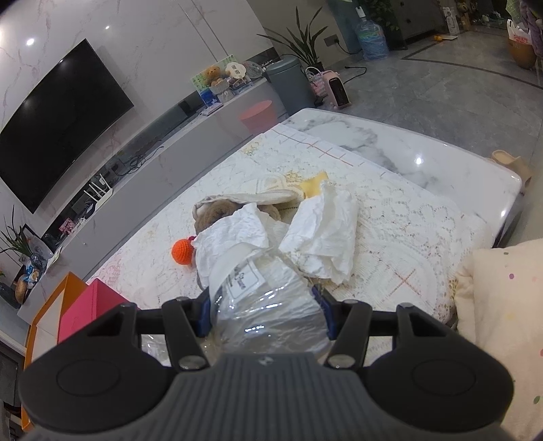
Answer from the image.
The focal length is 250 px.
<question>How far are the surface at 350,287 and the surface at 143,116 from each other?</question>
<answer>roughly 73.9 inches</answer>
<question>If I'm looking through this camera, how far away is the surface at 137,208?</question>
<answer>roughly 64.8 inches</answer>
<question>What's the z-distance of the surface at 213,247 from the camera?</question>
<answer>roughly 11.8 inches</answer>
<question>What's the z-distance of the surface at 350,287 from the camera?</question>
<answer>roughly 10.2 inches</answer>
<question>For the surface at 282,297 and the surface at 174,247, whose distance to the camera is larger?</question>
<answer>the surface at 174,247</answer>
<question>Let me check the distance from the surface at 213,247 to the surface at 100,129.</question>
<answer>roughly 67.0 inches</answer>
